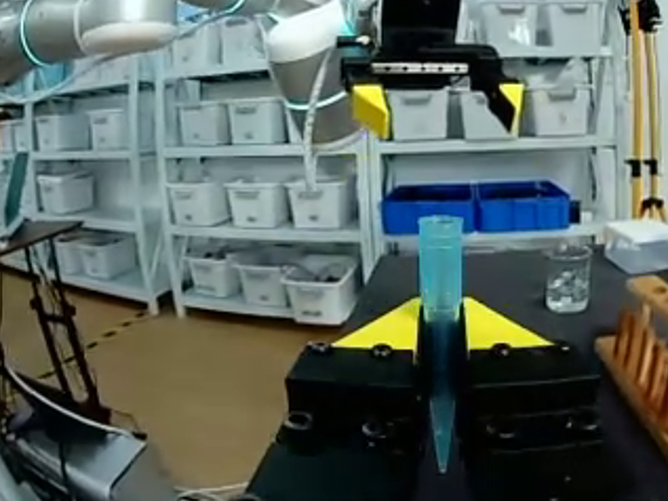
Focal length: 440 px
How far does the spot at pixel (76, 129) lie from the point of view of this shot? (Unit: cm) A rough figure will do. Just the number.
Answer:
270
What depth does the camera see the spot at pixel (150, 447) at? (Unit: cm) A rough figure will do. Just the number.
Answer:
95
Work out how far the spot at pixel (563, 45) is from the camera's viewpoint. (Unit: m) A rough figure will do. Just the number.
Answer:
1.64
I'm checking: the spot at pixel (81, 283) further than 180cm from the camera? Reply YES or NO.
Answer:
YES
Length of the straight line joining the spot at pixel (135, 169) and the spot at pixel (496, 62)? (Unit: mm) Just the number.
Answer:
2418
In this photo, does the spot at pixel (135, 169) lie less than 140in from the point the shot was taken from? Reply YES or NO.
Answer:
YES
